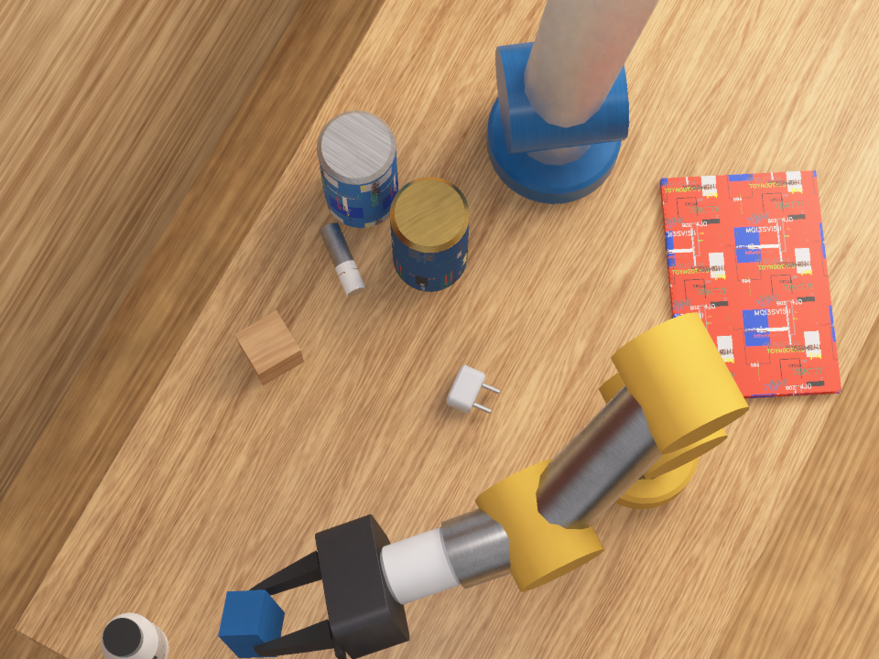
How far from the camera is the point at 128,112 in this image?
204.1 cm

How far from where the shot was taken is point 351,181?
1.508 metres

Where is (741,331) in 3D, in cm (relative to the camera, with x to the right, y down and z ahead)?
(26.3, 0.2, 158.8)

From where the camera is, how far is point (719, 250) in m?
1.608

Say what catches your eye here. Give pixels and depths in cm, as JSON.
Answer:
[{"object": "charger", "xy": [469, 390], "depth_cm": 156.3}, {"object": "can", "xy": [429, 233], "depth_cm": 149.3}]

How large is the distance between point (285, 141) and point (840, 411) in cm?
80.5

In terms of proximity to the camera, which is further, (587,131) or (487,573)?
(587,131)

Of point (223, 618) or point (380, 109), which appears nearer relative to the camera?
point (223, 618)

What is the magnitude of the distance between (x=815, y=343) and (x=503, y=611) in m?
0.359

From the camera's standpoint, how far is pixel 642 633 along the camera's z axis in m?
1.529

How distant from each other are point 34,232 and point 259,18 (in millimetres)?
520

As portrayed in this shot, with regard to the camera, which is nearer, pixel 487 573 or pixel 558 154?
pixel 487 573

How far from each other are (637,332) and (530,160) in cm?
17.8

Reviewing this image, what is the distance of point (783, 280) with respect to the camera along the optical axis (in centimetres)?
160.1

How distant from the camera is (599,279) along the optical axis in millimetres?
1611

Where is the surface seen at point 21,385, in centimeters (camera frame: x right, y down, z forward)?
(-49.4, 6.7, 214.9)

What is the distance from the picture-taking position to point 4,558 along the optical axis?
227.0 cm

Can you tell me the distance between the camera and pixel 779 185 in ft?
5.329
